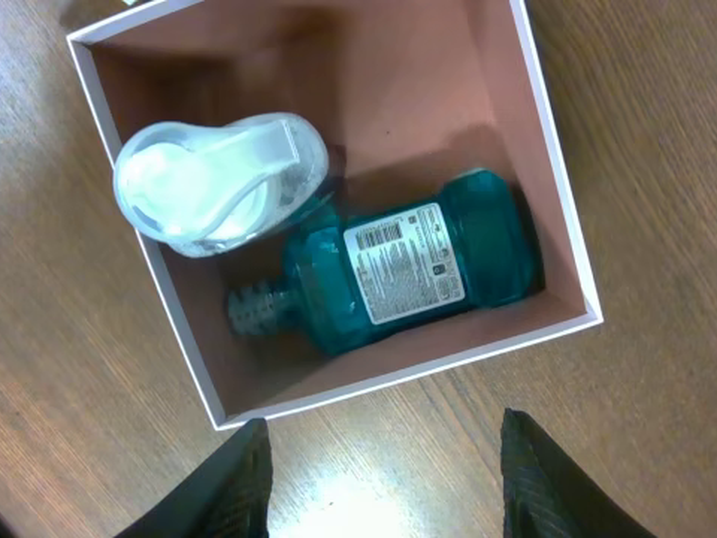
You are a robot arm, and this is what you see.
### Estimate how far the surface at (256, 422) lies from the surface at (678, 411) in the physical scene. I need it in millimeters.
Approx. 327 mm.

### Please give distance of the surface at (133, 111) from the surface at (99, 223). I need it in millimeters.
Approx. 103 mm.

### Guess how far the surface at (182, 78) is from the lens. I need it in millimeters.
Approx. 293 mm.

